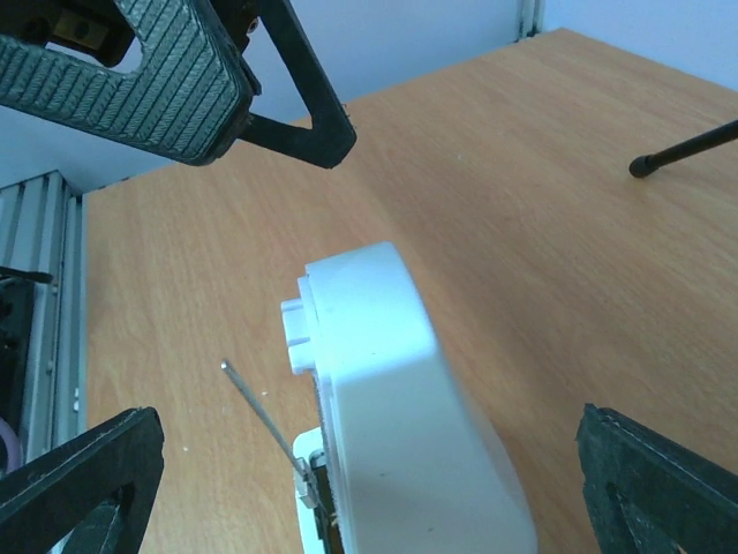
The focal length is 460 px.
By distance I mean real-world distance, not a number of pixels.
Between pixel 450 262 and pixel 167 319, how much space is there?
0.243 meters

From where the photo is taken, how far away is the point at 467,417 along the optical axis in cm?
11.4

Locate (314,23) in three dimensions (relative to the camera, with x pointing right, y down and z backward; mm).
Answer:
(-67, -327, -589)

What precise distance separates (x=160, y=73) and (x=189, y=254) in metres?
0.396

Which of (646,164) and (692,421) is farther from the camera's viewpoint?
(646,164)

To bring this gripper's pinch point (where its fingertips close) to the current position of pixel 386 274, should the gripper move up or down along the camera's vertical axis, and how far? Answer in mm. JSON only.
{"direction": "up", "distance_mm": 34}

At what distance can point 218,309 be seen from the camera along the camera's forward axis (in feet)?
1.253

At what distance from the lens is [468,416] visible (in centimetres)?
11.5

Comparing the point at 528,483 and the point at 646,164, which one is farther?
the point at 646,164

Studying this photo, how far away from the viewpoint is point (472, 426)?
0.118 m

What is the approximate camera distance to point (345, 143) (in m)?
0.157

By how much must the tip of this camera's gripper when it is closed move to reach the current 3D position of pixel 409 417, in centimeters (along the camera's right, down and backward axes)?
(1.0, -0.1, -1.0)

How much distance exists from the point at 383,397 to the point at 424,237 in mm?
315

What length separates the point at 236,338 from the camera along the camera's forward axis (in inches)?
14.06

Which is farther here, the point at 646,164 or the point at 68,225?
the point at 68,225

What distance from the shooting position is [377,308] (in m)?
0.104

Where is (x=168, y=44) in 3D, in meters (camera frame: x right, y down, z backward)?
(-0.029, -0.033, -0.065)

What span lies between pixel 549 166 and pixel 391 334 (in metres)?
0.407

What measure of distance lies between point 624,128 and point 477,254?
241 mm

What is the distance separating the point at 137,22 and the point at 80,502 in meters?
0.073

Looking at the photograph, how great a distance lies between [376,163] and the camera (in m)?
0.496

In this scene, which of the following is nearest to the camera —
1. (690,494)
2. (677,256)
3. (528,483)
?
(690,494)

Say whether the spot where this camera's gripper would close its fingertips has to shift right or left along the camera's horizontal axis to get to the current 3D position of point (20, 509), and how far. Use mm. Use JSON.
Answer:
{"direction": "left", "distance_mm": 46}

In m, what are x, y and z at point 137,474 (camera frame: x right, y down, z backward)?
(-0.044, 0.039, -0.086)

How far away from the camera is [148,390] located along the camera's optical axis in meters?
0.336

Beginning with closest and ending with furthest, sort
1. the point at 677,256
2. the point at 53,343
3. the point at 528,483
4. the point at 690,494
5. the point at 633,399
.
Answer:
the point at 690,494 → the point at 528,483 → the point at 633,399 → the point at 677,256 → the point at 53,343

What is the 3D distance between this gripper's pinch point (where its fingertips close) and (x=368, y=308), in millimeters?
27
